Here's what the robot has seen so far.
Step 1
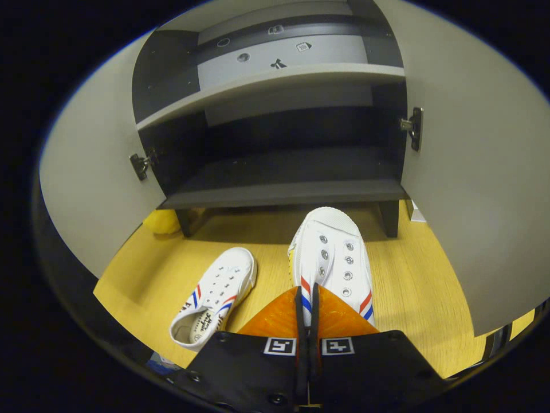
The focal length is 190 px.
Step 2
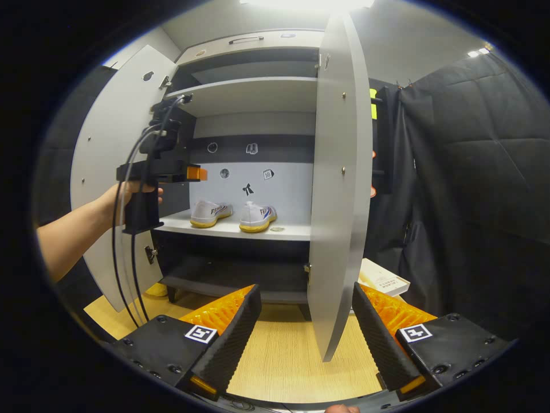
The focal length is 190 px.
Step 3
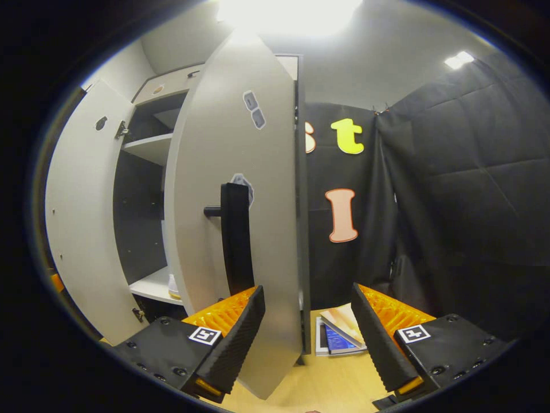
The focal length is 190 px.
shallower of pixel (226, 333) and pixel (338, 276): pixel (226, 333)
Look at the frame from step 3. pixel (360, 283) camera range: 902 mm
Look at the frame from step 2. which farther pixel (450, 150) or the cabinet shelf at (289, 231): pixel (450, 150)
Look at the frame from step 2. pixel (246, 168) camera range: 675 mm
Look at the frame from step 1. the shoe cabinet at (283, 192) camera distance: 276 mm
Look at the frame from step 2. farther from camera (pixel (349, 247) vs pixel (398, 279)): pixel (398, 279)
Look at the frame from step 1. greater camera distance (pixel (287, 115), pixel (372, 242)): pixel (287, 115)
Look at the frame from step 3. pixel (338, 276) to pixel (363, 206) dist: 473 mm
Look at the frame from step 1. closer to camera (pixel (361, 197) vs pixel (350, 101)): pixel (361, 197)
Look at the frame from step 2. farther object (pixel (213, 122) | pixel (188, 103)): pixel (213, 122)
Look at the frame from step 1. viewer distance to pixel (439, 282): 179 mm
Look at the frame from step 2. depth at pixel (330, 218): 220 mm
